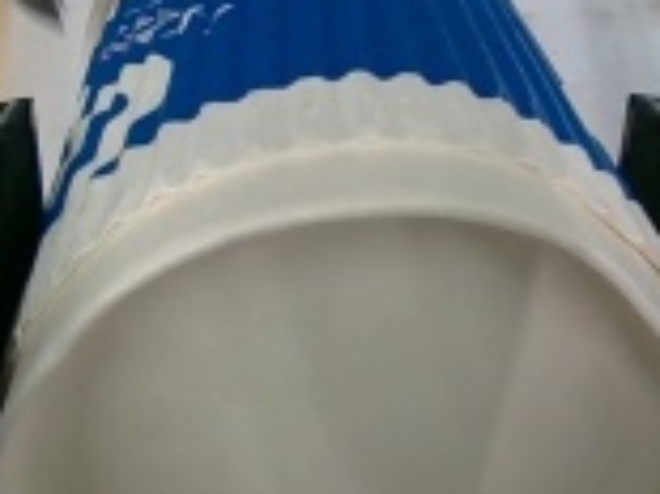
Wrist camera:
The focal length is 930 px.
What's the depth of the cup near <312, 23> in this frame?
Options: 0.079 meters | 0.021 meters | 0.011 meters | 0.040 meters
0.079 meters
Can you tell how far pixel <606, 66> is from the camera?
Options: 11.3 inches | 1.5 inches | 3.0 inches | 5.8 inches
11.3 inches
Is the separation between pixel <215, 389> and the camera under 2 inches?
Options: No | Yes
No
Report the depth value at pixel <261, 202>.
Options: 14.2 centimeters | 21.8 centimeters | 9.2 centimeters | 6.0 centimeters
6.0 centimeters
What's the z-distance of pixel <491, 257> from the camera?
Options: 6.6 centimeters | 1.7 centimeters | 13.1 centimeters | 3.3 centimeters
6.6 centimeters
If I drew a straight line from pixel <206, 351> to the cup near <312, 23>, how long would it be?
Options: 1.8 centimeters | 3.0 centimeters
3.0 centimeters
